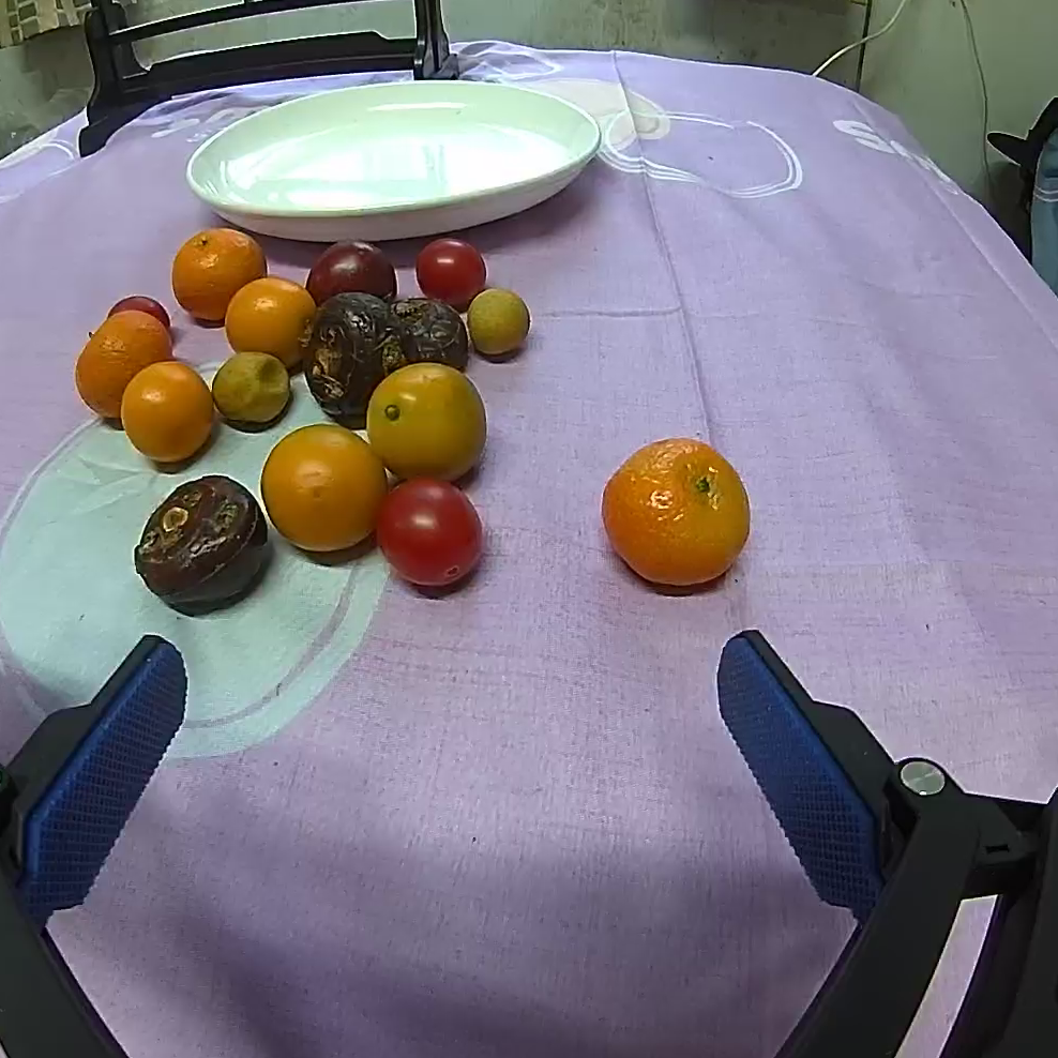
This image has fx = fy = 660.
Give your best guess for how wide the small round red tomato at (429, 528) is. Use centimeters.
2.9 centimeters.
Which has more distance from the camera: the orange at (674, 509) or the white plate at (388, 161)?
The white plate.
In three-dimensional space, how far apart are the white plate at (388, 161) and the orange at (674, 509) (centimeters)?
32.9 centimeters.
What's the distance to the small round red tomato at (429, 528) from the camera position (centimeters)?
17.6 centimeters.
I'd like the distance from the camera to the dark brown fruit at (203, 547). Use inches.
7.0 inches.
